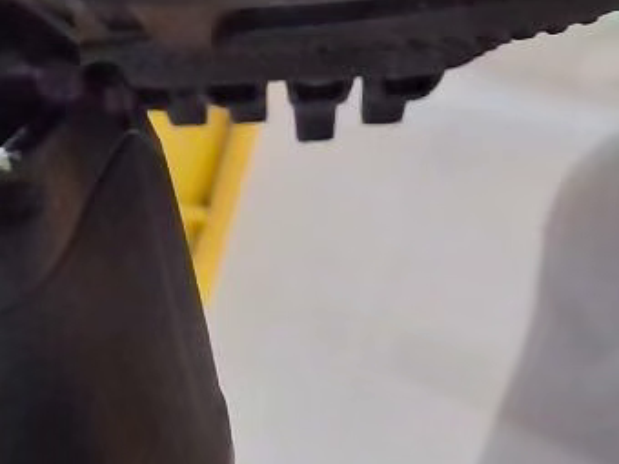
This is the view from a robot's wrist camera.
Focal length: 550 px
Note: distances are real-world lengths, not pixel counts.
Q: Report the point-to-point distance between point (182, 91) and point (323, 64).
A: roughly 2.1 cm
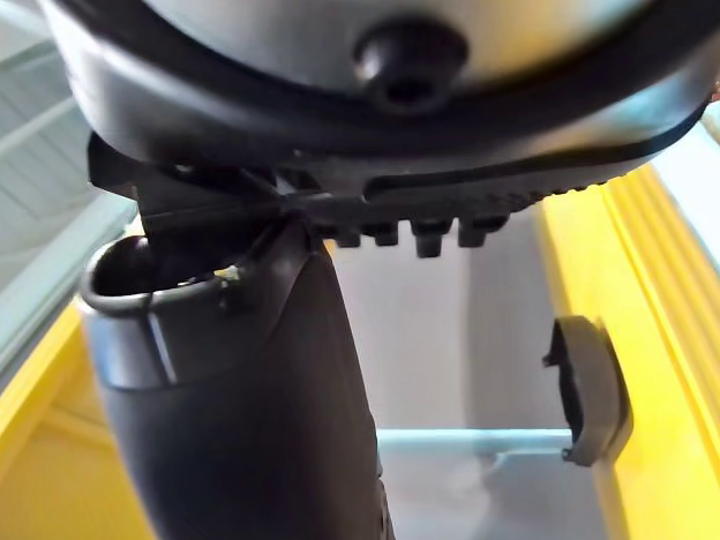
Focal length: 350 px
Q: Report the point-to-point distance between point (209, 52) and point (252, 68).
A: roughly 0.6 cm
